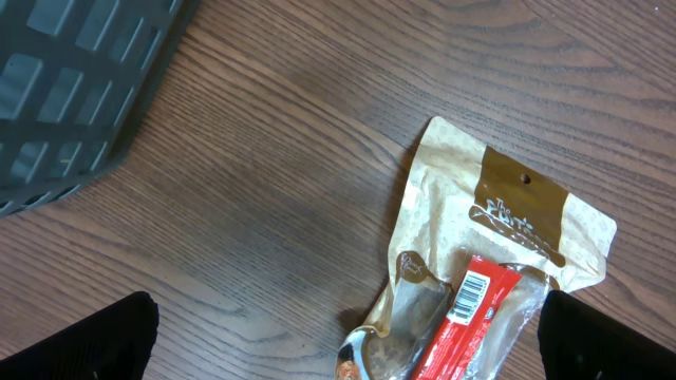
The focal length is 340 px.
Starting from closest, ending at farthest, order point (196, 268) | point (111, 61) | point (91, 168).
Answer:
point (111, 61) → point (91, 168) → point (196, 268)

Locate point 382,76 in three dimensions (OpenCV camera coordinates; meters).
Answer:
(0.031, -0.080, 0.240)

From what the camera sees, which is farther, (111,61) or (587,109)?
(587,109)

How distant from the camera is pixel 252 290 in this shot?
0.26m

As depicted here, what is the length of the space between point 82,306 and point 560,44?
15.78 inches

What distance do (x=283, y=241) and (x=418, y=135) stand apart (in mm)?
124

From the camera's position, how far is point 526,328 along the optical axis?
25.5cm

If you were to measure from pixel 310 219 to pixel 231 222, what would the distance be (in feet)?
0.19

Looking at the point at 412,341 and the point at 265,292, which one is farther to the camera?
the point at 265,292

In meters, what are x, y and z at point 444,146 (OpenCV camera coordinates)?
(0.072, -0.031, 0.236)

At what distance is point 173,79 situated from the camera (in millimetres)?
243

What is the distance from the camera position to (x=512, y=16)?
23.5 cm

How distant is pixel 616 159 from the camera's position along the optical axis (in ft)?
0.80

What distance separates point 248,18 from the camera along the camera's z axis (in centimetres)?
23.8

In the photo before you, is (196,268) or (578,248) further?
(196,268)

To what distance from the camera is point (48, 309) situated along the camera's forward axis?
0.26m

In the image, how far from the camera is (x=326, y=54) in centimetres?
23.9

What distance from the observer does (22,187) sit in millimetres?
156

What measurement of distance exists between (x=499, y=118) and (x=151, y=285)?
284 mm

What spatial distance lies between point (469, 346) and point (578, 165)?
0.15 m

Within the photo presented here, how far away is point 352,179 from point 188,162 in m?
0.12

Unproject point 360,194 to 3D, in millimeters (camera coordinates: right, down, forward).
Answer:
(16, 3, 248)

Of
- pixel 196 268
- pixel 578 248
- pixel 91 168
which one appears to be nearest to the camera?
pixel 91 168
